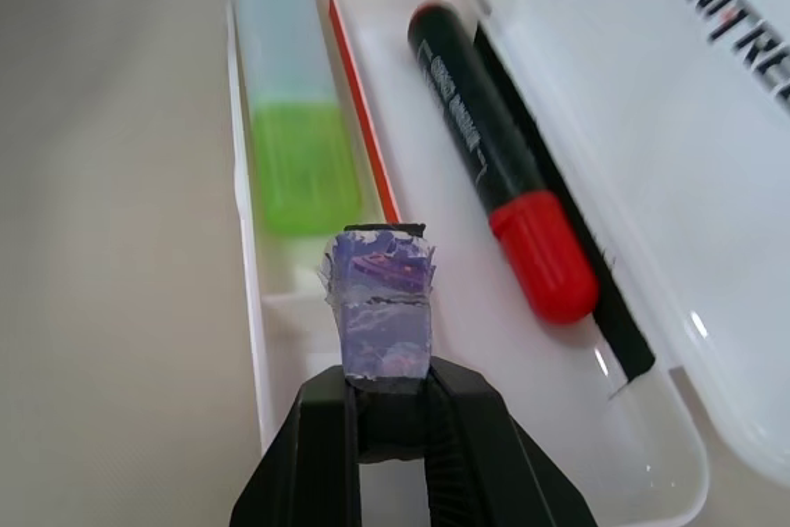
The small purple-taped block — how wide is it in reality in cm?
1.7 cm
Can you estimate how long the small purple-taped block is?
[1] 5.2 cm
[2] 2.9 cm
2
